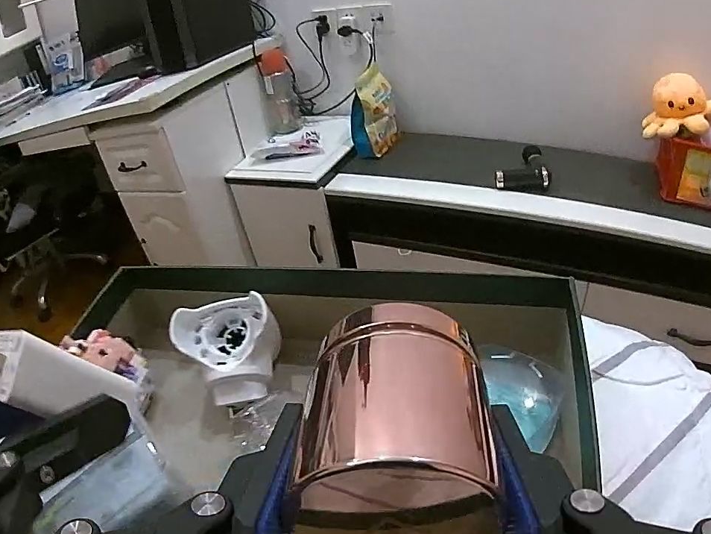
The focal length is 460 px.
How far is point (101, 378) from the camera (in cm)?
12.7
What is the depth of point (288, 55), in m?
1.221
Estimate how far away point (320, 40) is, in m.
1.161
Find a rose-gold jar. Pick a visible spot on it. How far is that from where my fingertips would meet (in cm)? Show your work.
Where the fingertips would meet: pixel (397, 428), depth: about 12.9 cm
Rose-gold jar: pixel (396, 482), depth: about 7.8 cm
Forward = object depth - fingertip depth = 7.8 - 12.9 = -5.1 cm
Right of the fingertips: about -0.1 cm
Down from the fingertips: about -0.4 cm
Total distance = sqrt(forward^2 + right^2 + down^2) = sqrt((-5.1)^2 + (-0.1)^2 + (-0.4)^2) = 5.1 cm
